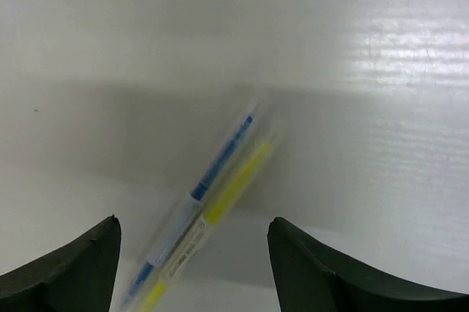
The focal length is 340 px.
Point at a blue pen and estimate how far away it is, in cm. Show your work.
Position in the image: (187, 210)
Edges: (181, 200), (199, 213)
Size in the image = sqrt((199 - 181)**2 + (213 - 200)**2) = 22 px
Actual size ~ 1.0 cm
Depth = focal length * actual size / size in the image = 340 * 1.0 / 22 = 15.5 cm
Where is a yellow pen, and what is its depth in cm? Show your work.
Position in the image: (198, 235)
Edges: (193, 223), (210, 236)
Size in the image = sqrt((210 - 193)**2 + (236 - 223)**2) = 21 px
Actual size ~ 1.0 cm
Depth = focal length * actual size / size in the image = 340 * 1.0 / 21 = 16.2 cm
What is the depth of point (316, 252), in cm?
10.0
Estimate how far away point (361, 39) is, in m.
0.120
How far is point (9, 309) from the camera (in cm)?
6.1
